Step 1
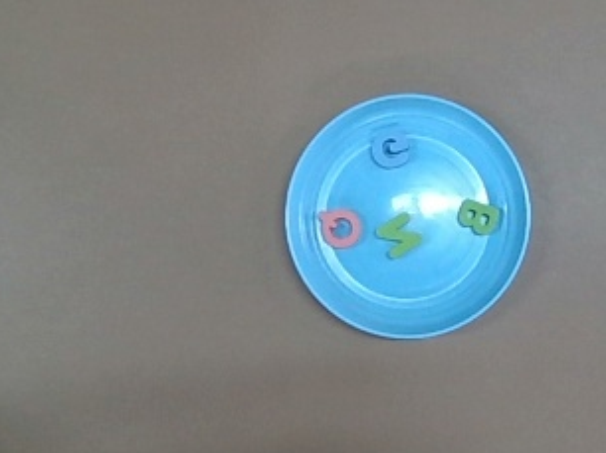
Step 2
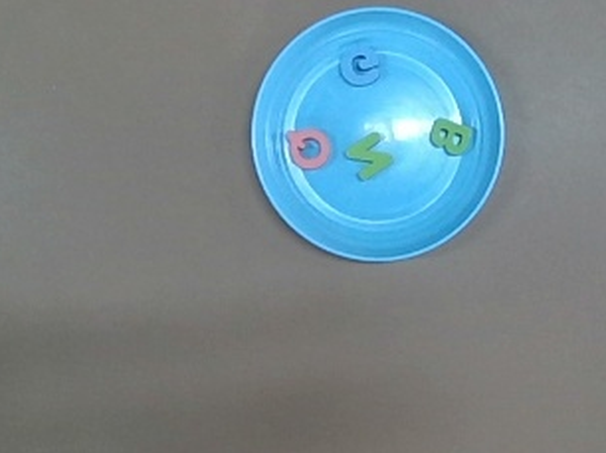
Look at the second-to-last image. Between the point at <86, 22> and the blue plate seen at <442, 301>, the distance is 0.389 m.
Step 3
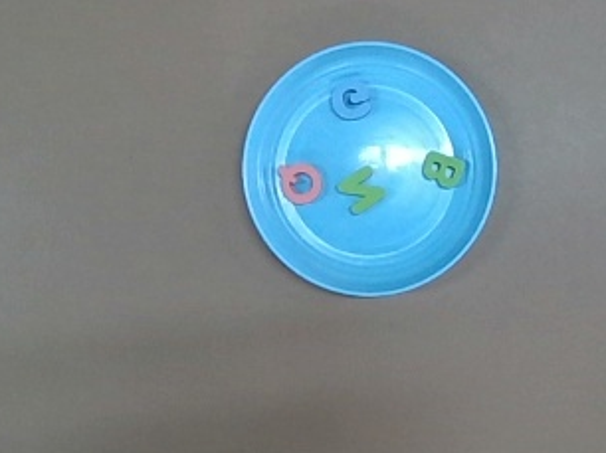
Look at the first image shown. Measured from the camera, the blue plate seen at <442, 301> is 0.621 m away.
